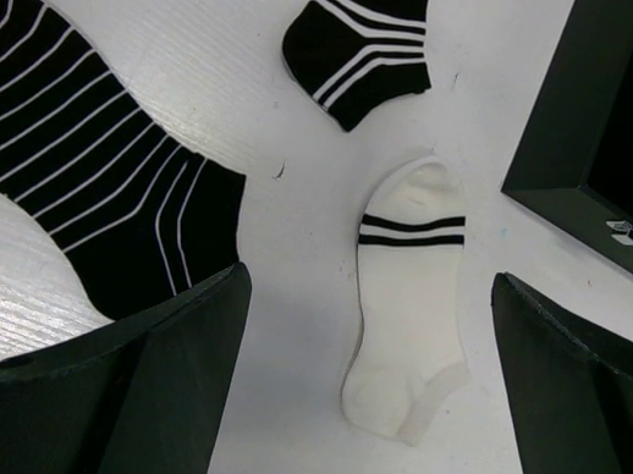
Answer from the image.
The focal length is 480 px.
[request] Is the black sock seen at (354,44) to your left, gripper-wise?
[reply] Yes
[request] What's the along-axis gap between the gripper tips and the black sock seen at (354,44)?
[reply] In the gripper's forward direction, the gap from the tips to the black sock seen at (354,44) measures 19.9 centimeters.
